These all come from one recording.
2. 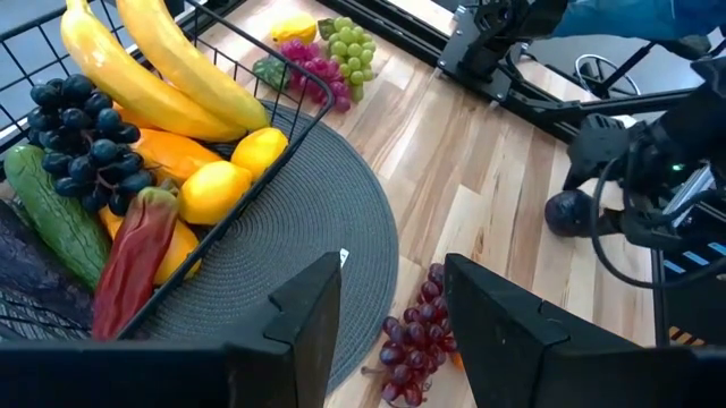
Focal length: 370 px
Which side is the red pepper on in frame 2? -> Left.
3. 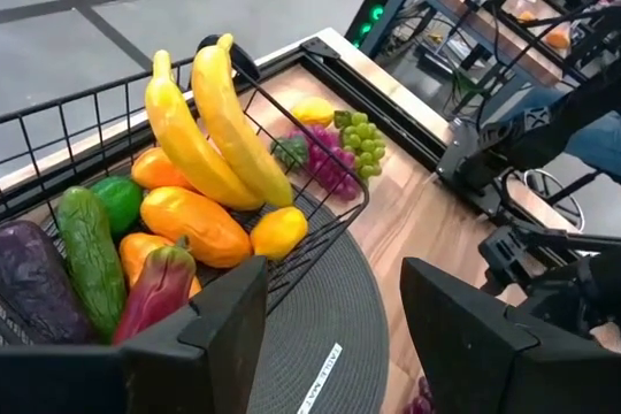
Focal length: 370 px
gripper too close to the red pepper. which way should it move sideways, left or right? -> Right.
